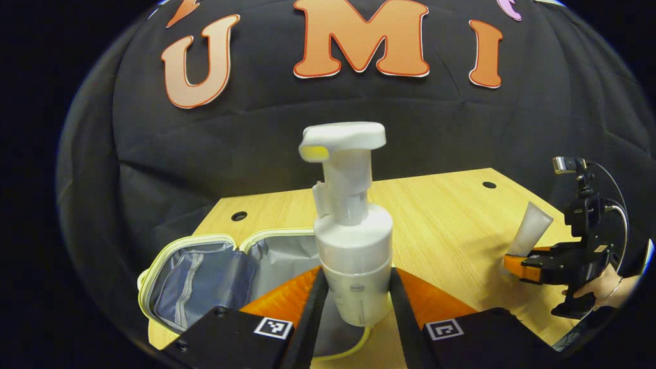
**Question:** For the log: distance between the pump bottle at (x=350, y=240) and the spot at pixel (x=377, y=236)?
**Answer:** The distance is about 1.4 cm.

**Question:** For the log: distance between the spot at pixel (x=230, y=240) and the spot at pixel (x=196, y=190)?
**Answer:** The distance is about 39.0 cm.

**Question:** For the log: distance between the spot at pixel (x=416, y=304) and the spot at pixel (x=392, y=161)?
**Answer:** The distance is about 61.5 cm.

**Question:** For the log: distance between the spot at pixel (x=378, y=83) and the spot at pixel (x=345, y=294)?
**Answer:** The distance is about 56.5 cm.

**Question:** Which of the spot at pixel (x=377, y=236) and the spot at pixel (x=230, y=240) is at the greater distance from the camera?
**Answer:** The spot at pixel (x=230, y=240) is the more distant one.

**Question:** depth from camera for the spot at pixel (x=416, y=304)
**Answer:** Maybe 8.5 cm.

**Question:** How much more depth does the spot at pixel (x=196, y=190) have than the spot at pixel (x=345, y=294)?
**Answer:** That's about 56.1 cm.

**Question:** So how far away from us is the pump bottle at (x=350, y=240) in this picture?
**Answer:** That's 9.8 cm.

